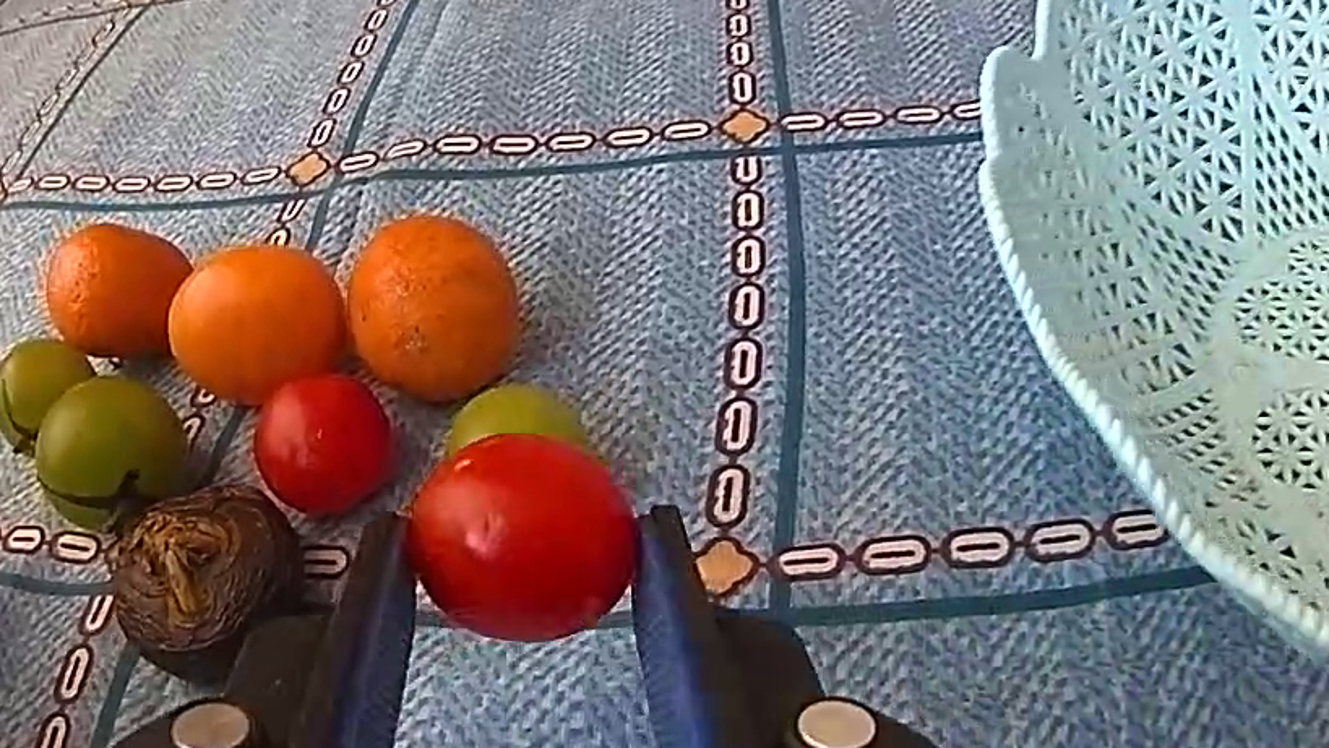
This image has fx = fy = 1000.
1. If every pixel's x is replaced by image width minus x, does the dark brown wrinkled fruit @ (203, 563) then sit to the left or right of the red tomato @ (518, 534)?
Right.
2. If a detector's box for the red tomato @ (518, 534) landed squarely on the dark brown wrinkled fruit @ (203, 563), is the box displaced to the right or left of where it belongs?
Left.
